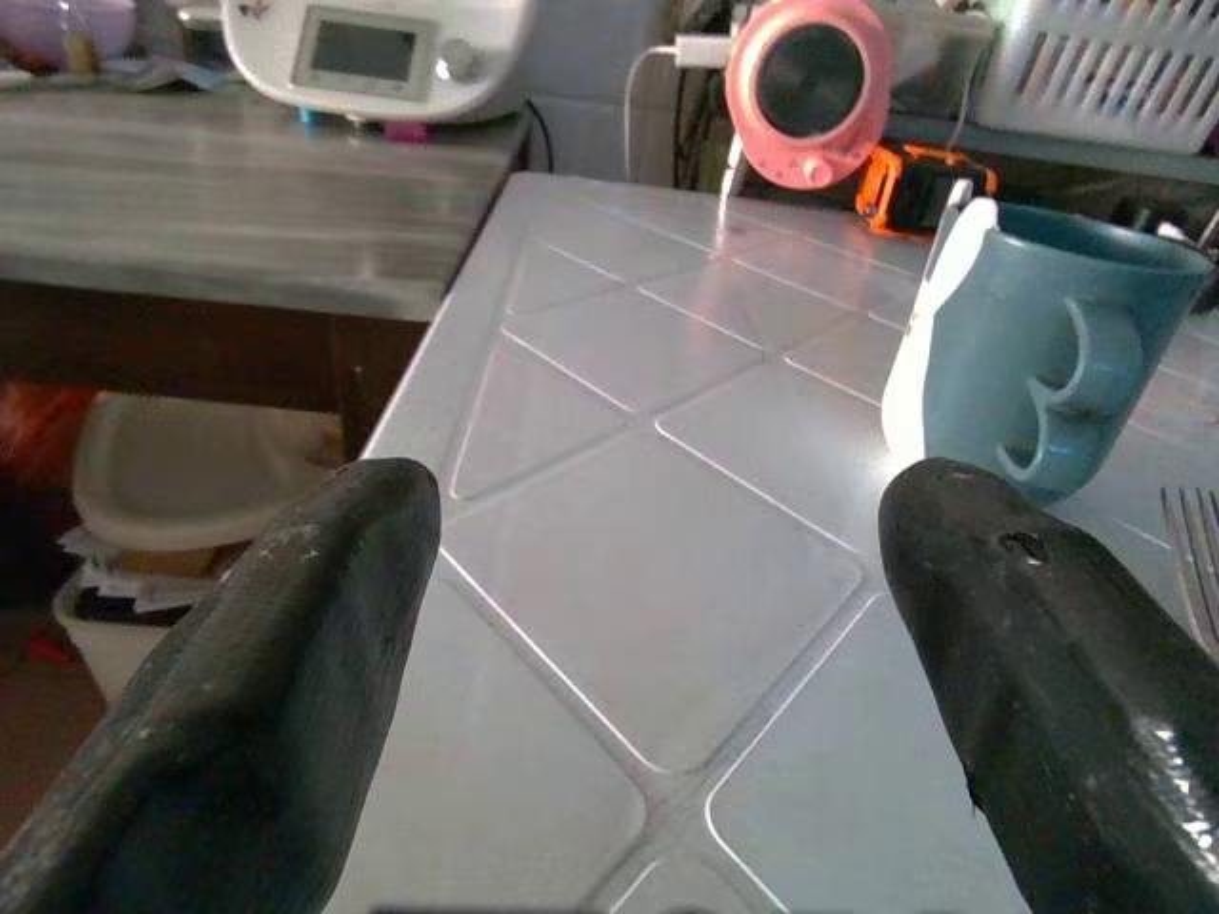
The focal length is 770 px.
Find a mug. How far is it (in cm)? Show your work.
Location: (1037, 343)
Endpoints: (912, 309), (1145, 386)
Span in the image = √((1145 − 912)² + (386 − 309)²) = 245 px
Real span ≈ 7.4 cm
Depth = focal length × real span / span in the image = 770 × 7.4 / 245 = 23.3 cm
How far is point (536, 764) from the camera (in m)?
0.156
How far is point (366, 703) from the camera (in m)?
0.075
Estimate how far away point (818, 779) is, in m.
0.161
